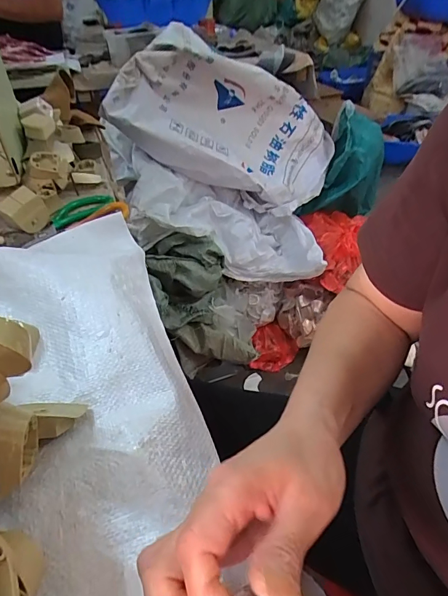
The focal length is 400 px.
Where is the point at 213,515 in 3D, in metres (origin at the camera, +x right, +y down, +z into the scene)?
(-0.005, 0.093, 0.173)

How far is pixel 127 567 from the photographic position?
9.44 inches

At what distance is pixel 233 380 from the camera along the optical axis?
49.35 inches

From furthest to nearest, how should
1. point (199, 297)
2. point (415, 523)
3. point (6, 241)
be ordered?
point (199, 297), point (6, 241), point (415, 523)

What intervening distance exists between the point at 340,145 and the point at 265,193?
0.433m

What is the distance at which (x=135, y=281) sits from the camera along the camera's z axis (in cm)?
46.2

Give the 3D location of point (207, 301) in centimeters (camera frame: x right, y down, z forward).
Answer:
(-4.4, 1.1, 108.2)

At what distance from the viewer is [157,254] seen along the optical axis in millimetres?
976

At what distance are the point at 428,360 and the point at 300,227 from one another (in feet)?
3.094

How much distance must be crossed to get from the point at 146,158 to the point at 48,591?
1059 millimetres

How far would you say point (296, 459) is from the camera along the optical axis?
0.200m

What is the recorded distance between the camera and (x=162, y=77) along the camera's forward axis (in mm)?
1111

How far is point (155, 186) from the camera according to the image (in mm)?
1071

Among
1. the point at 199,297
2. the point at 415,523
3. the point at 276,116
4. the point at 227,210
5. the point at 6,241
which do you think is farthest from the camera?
the point at 276,116

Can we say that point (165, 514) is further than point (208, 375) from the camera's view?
No

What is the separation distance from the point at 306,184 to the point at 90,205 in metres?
0.881

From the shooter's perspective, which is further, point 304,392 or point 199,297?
point 199,297

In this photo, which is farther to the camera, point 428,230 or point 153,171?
point 153,171

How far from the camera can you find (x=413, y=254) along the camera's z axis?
0.950ft

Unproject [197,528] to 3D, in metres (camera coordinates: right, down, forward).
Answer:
(-0.011, 0.096, 0.169)

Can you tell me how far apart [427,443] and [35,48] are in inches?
62.96

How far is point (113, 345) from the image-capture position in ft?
1.185

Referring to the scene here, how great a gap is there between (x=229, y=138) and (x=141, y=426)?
1.103 m
